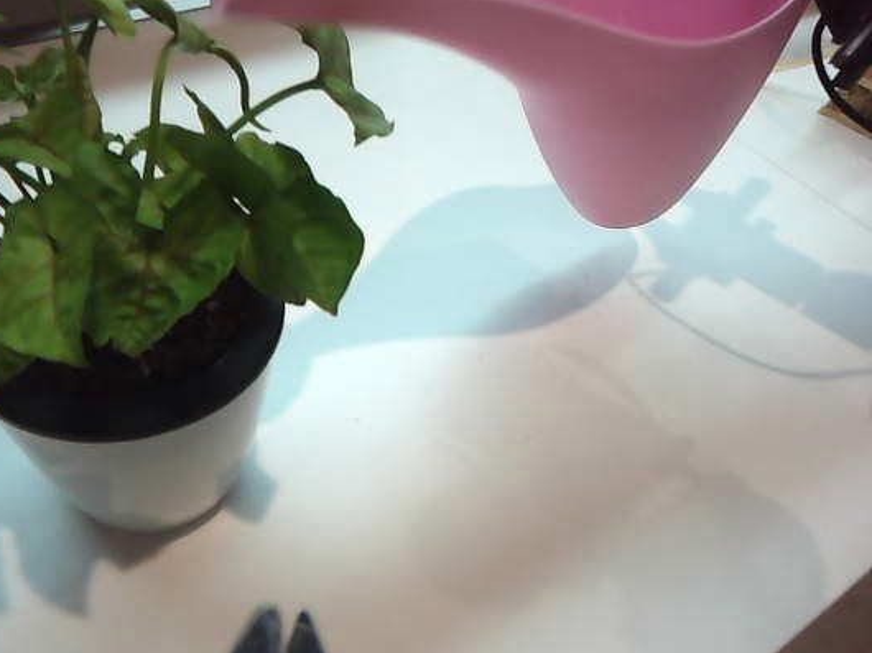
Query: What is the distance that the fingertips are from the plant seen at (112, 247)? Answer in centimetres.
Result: 16.0
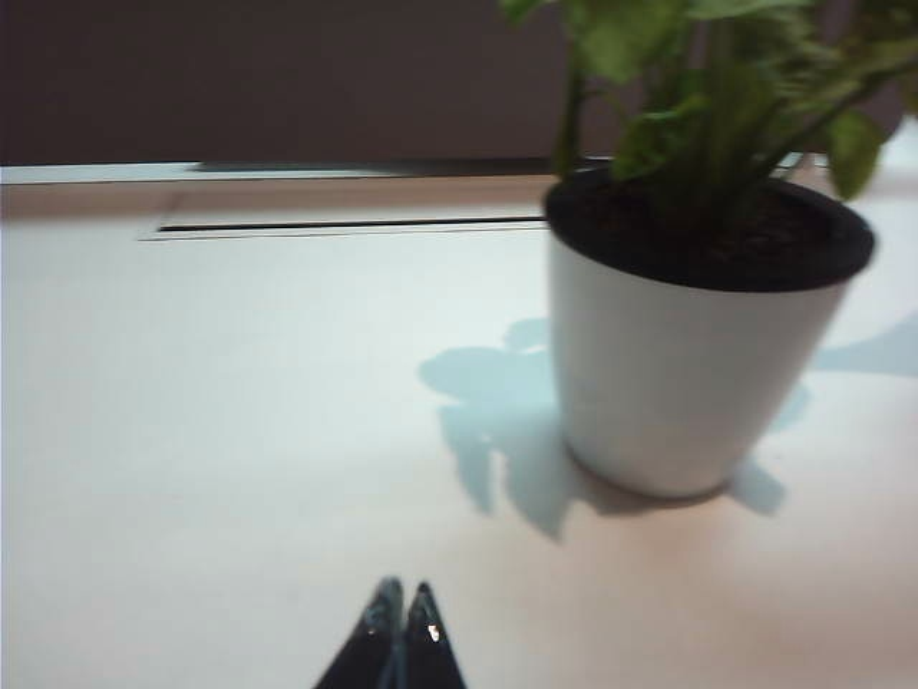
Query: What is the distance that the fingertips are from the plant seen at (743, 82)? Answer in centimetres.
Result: 19.1
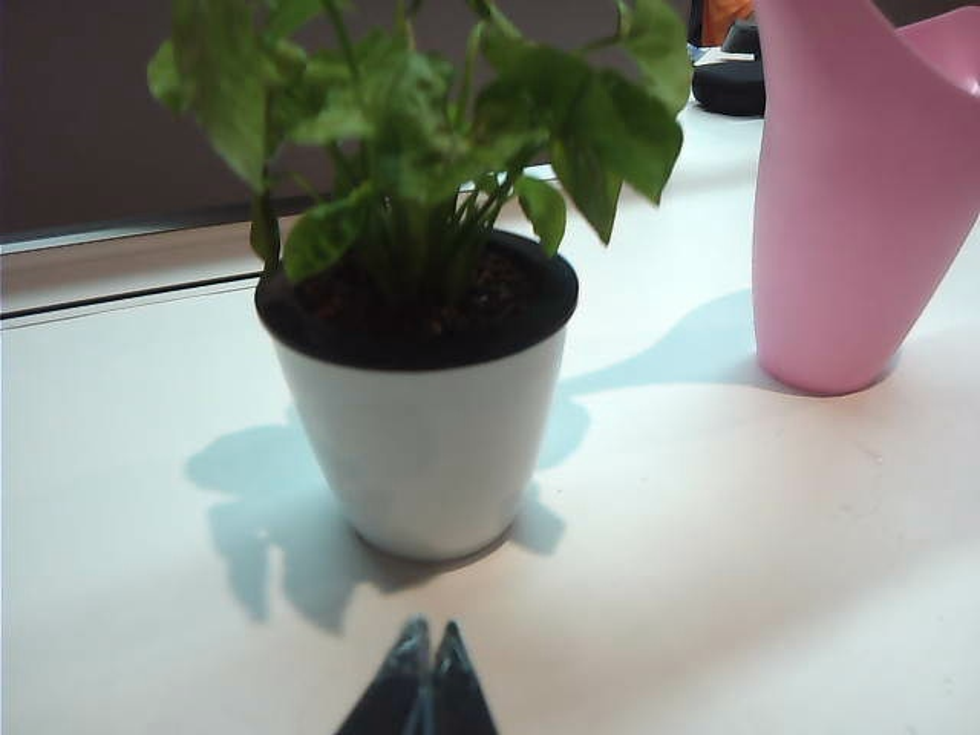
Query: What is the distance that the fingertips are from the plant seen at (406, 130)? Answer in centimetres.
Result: 16.1
